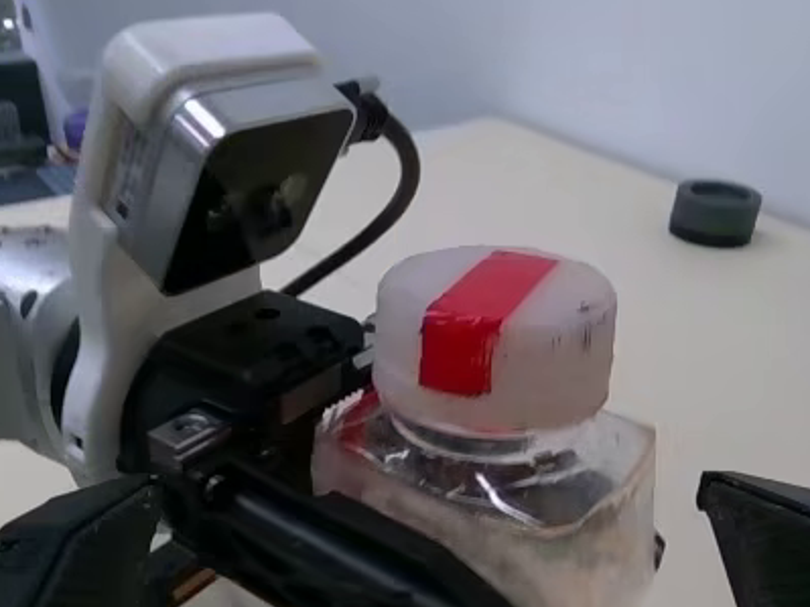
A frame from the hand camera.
[request] Ignore everything else; how wide is the white cap?
a: 3.7 centimetres
b: 6.8 centimetres
[reply] a
[request] What distance separates the white cap from the camera?
a: 4.7 centimetres
b: 7.3 centimetres
c: 11.3 centimetres
[reply] c
[request] Using depth, how far is the white cap at pixel (494, 335) from the bottle at pixel (480, 441)?
a: 8.1 centimetres
b: 1.9 centimetres
c: 3.9 centimetres
[reply] b
